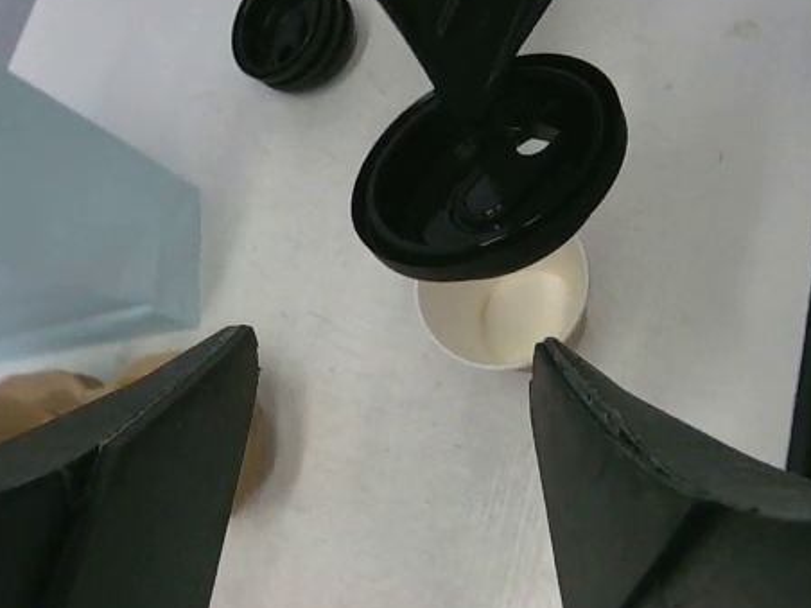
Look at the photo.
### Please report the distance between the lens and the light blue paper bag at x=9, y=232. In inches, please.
14.5in.

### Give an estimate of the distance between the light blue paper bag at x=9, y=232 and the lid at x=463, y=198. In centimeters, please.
26.5cm.

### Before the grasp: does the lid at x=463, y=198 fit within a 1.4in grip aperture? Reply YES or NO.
NO.

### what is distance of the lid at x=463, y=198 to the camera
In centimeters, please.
23.6cm.

